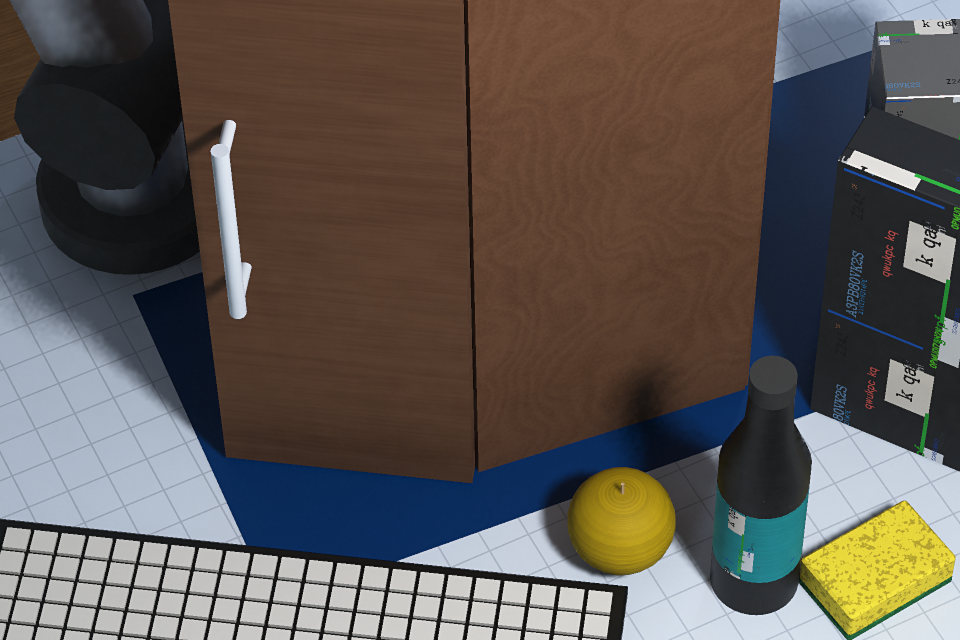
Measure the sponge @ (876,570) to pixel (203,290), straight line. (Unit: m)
0.54
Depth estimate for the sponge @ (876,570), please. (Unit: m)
2.24
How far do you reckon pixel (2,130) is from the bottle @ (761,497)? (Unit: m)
1.57
